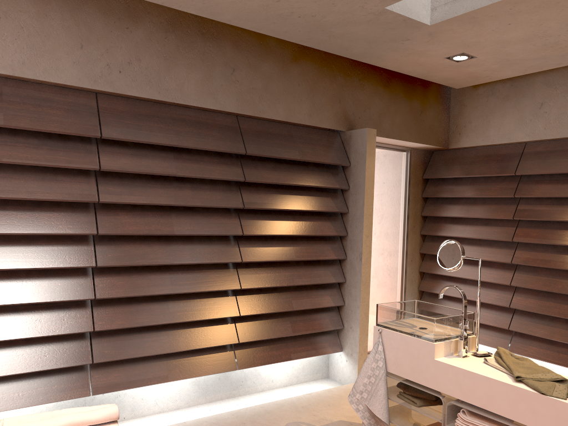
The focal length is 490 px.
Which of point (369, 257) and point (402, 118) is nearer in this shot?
point (369, 257)

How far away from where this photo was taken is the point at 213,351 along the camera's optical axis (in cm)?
341

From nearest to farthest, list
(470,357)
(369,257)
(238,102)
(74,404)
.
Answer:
(470,357), (74,404), (238,102), (369,257)

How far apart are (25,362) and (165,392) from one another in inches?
37.9

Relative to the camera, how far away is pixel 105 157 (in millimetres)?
2926

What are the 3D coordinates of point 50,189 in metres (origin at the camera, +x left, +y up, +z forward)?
(1.30, 0.13, 2.75)

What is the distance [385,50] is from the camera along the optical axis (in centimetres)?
352

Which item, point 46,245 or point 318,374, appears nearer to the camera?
point 46,245

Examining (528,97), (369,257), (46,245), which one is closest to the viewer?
(46,245)

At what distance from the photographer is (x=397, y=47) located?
3462 millimetres

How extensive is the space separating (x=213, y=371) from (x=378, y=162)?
2478mm

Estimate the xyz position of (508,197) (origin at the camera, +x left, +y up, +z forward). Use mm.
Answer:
(-1940, 137, 4253)

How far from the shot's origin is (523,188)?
4169 mm

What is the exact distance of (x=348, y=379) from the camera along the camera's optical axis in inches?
156

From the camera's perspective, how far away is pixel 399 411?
2840 millimetres

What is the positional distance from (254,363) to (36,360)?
4.71ft

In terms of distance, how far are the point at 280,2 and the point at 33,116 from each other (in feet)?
4.97

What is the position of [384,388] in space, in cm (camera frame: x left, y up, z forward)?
(-55, -96, 268)

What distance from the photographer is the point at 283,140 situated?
3.71 meters

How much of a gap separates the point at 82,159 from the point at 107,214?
1.17 feet

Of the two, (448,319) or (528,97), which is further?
(528,97)

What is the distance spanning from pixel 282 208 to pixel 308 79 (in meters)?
1.05

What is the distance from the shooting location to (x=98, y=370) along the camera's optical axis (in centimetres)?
296
